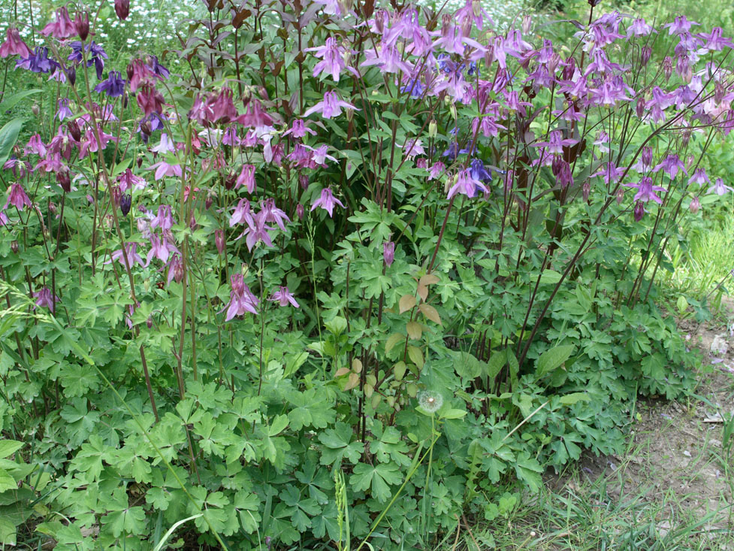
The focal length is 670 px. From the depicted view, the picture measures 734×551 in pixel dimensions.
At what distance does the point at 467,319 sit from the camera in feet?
9.59

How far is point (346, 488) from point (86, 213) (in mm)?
1532

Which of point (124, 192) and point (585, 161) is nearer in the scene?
point (124, 192)

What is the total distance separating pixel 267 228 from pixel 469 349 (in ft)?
3.64

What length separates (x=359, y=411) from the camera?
232 centimetres

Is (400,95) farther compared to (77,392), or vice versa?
(400,95)

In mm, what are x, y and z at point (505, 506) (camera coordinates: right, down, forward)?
(482, 799, 2317)

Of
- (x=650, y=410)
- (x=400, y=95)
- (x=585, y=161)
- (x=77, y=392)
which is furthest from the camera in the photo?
(x=585, y=161)

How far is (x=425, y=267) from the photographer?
2.30 m

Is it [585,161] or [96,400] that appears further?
[585,161]

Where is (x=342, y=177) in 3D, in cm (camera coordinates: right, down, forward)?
(-11, -46, 314)

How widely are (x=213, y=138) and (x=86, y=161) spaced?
6.49 feet

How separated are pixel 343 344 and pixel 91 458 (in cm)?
87

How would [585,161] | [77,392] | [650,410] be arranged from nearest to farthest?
[77,392] < [650,410] < [585,161]

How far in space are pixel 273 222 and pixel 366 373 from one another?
604mm

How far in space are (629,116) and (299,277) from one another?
1.62m

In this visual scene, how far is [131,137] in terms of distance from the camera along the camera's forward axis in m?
2.30

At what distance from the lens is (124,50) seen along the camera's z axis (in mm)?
5609

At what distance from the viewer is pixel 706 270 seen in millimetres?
3767

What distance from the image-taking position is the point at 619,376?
2977 mm

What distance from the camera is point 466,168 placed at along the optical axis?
207cm

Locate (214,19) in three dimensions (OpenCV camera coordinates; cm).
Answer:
(-121, -203, 537)

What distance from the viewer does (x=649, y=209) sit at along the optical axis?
2945 mm
